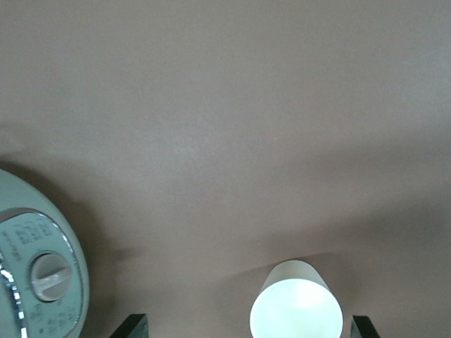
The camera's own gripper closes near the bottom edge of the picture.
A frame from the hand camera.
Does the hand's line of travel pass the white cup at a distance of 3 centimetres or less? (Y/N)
N
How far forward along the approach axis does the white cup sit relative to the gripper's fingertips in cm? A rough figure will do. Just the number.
12
